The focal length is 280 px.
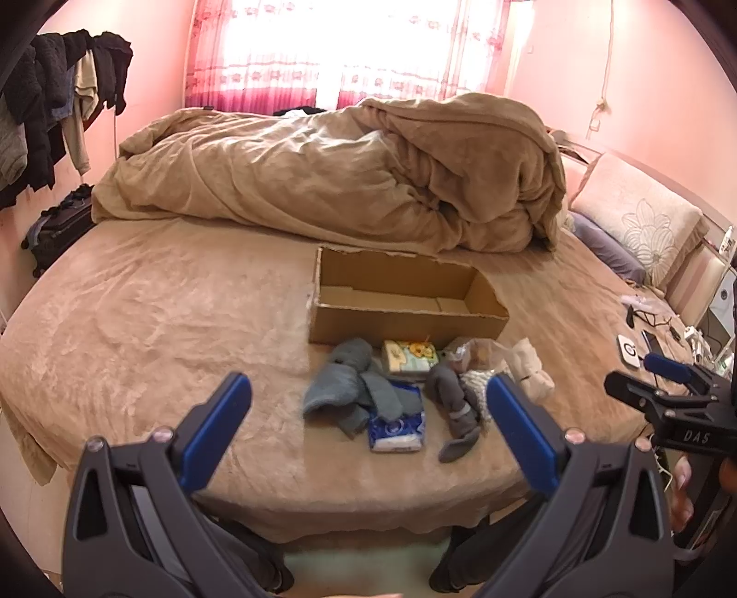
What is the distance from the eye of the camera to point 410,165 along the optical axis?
0.54m

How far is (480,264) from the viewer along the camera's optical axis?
1.974 ft

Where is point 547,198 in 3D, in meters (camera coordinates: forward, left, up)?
(0.561, -0.445, 0.242)

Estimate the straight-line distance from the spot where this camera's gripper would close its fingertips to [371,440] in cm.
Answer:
16.5

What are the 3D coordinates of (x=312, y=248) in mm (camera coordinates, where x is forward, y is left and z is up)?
(519, 102, 93)

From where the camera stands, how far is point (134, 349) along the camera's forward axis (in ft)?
0.87

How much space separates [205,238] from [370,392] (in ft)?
1.47

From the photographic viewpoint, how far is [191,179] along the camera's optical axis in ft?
1.60

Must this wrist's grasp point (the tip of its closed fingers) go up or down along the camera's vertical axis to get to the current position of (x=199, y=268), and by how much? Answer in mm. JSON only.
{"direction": "up", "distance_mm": 83}

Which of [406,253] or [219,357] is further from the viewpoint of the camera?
[406,253]

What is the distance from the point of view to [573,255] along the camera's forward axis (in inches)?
32.60

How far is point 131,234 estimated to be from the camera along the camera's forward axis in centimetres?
46.0

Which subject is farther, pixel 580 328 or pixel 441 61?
pixel 441 61

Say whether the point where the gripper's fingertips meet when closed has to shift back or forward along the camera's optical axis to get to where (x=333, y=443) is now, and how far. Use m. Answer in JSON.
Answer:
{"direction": "forward", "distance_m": 0.125}

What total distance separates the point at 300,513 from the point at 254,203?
524 millimetres

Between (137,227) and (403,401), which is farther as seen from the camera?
(137,227)

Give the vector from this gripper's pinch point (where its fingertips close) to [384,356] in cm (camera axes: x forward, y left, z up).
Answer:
(19.8, -2.2, -3.5)

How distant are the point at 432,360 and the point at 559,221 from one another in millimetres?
698

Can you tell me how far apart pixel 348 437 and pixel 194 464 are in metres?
0.22

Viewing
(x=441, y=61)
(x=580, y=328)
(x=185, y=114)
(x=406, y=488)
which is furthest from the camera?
(x=441, y=61)

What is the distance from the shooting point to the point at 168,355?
27.6 centimetres

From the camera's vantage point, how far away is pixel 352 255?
39.9 cm

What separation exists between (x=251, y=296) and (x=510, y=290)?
488 millimetres

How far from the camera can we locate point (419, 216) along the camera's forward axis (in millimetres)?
571

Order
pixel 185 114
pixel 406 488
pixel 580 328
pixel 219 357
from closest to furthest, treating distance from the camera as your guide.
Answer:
pixel 406 488, pixel 219 357, pixel 580 328, pixel 185 114

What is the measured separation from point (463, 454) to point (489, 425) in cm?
5.6

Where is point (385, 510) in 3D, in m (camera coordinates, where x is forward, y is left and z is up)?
(0.228, -0.020, -0.218)
